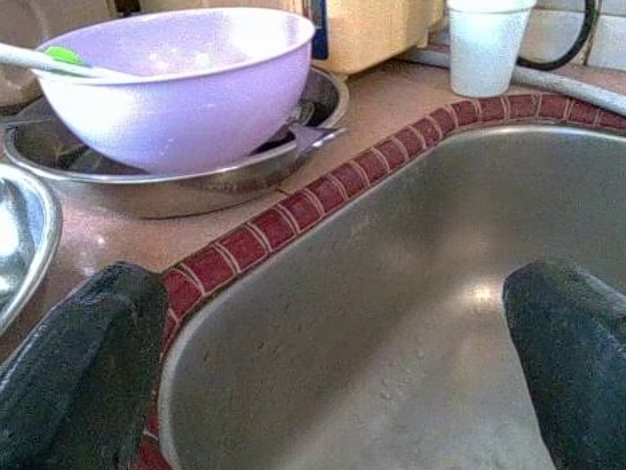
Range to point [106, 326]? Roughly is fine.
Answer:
71mm
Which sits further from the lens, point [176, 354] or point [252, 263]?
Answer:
Point [252, 263]
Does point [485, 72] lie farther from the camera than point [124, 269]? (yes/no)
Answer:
Yes
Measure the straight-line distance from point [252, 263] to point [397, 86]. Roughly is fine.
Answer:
188mm
